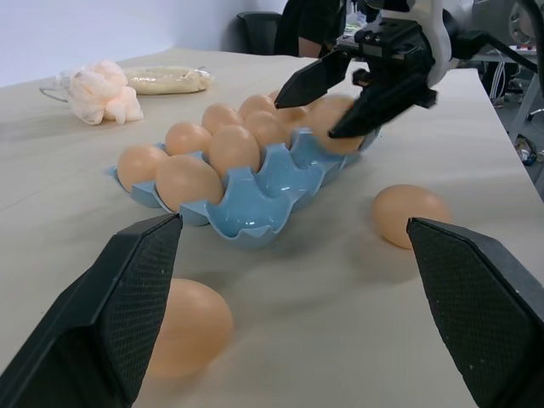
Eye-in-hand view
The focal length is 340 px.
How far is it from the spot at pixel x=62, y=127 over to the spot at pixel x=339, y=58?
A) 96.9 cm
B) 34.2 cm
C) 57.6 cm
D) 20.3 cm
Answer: B) 34.2 cm
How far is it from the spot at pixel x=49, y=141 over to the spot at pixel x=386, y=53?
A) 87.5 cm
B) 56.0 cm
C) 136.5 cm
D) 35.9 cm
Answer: D) 35.9 cm
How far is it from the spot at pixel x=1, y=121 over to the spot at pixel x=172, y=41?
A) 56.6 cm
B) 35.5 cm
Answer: A) 56.6 cm
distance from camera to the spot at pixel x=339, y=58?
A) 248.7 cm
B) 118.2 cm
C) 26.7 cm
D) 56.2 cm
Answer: C) 26.7 cm
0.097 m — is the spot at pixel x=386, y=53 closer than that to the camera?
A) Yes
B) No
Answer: B) No
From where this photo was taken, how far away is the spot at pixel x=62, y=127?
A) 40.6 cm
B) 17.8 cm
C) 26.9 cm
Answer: A) 40.6 cm
